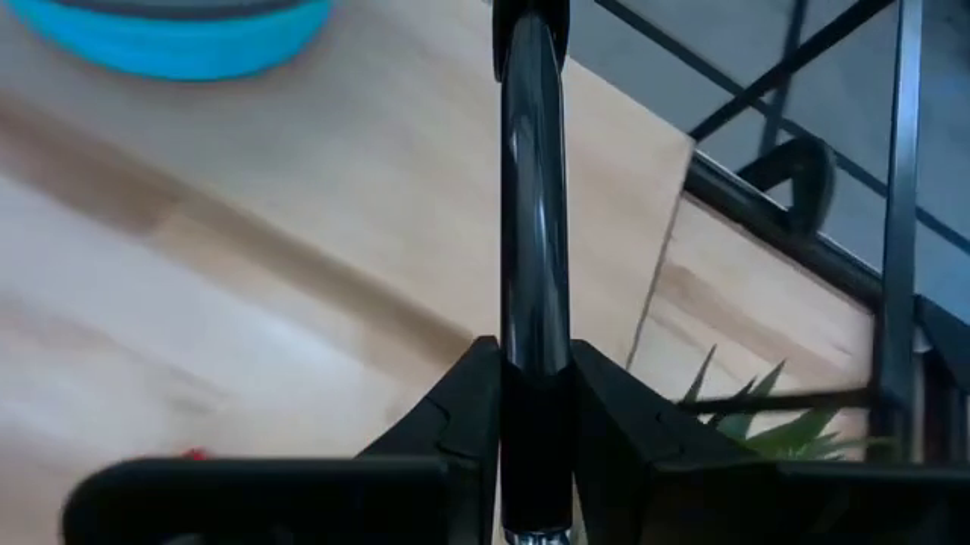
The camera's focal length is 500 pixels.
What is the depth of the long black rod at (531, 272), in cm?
9.8
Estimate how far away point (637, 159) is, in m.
0.311
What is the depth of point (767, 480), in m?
0.038
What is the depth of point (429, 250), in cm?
24.6
